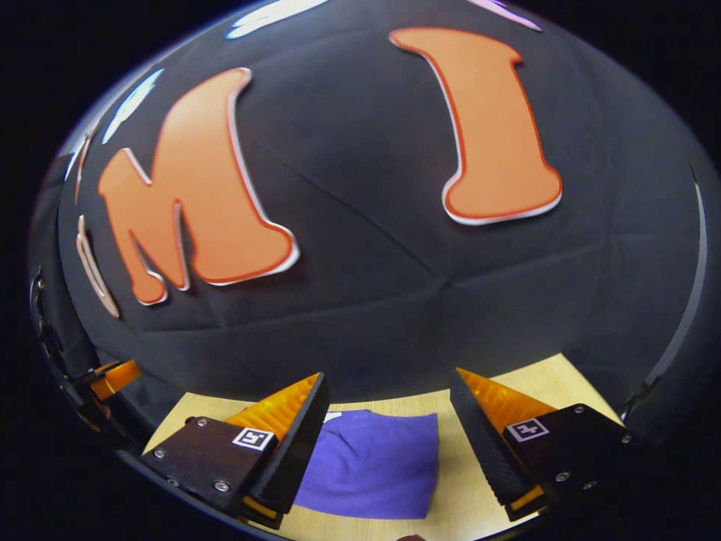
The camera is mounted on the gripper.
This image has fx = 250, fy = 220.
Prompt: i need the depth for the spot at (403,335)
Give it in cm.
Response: 33.3

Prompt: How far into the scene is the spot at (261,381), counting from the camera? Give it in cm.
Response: 40.2

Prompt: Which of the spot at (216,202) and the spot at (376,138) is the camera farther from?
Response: spot at (216,202)

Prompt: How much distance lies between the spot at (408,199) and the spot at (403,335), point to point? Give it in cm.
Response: 21.3

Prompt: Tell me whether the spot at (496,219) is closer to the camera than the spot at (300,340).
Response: yes

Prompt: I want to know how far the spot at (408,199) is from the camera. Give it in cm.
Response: 24.8

